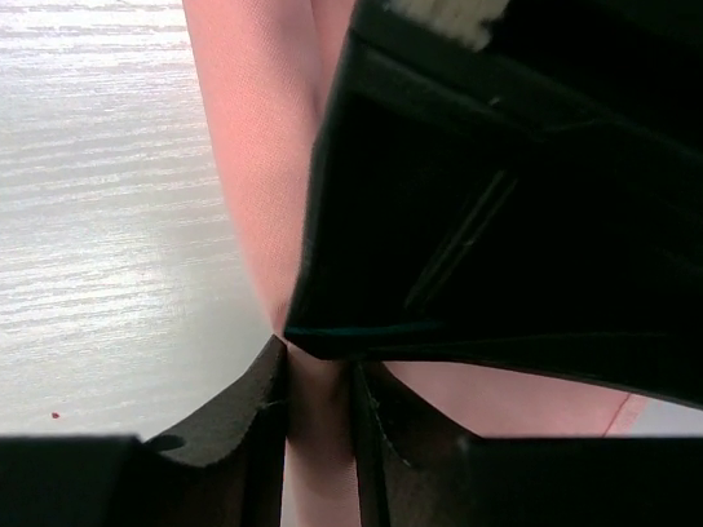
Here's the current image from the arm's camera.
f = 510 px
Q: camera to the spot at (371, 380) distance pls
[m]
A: 0.114 metres
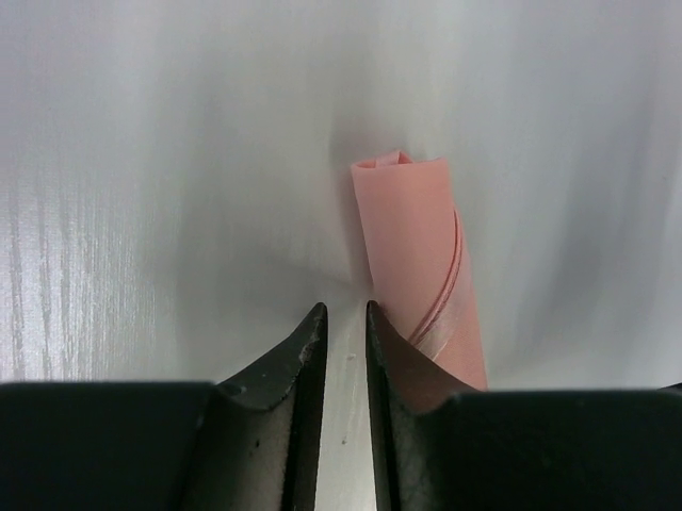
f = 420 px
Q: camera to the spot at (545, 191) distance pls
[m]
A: 0.190 metres
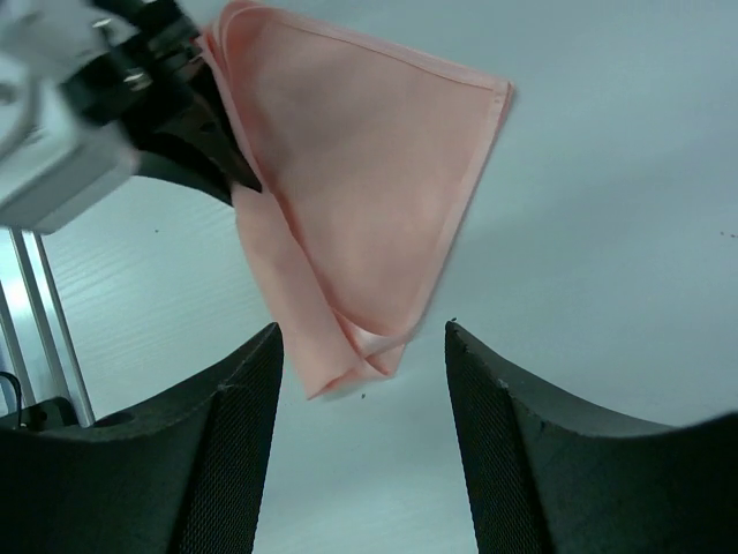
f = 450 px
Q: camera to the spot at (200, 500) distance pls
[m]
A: 0.077 metres
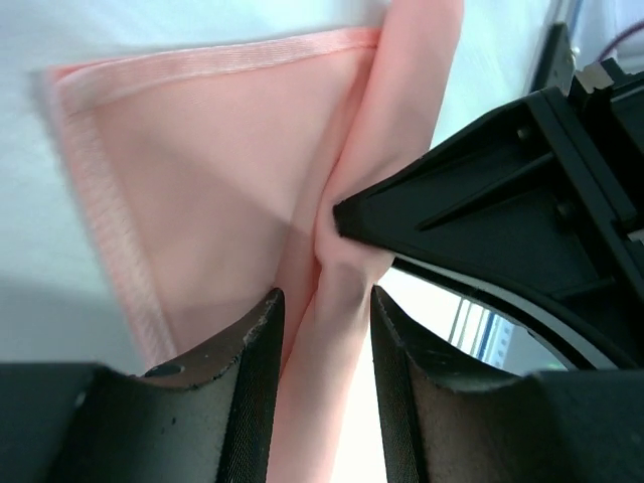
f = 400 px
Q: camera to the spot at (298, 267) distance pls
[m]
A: 0.162 metres
